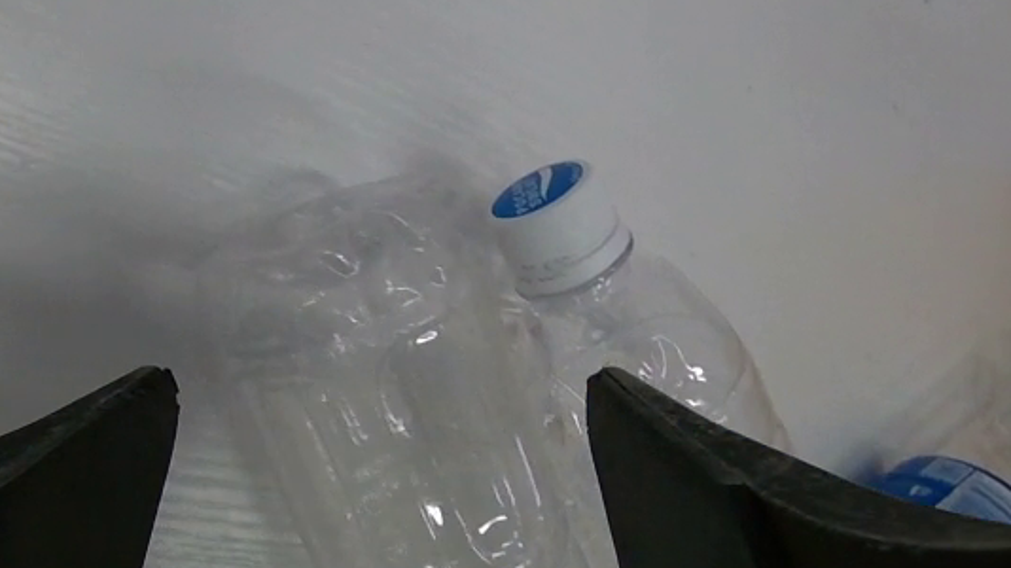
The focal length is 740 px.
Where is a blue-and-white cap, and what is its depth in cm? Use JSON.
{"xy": [563, 235], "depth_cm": 17.3}
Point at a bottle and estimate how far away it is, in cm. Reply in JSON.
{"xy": [373, 377], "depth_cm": 20.1}
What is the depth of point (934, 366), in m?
0.34
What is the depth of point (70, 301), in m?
0.16
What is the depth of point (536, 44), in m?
0.22
